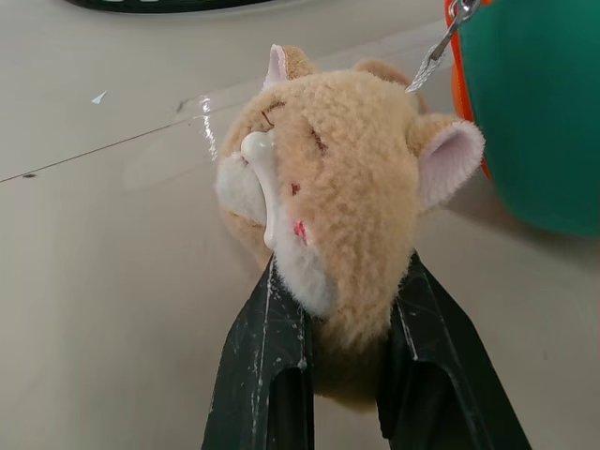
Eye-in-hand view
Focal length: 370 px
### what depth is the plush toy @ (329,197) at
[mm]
63 millimeters.

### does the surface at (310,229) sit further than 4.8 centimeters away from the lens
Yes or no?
Yes.

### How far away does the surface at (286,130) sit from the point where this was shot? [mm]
73 millimeters.

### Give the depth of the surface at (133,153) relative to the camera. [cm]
18.5 centimeters.

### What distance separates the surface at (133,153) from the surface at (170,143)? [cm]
1.8 centimeters.

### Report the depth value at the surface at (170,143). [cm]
19.1 centimeters.

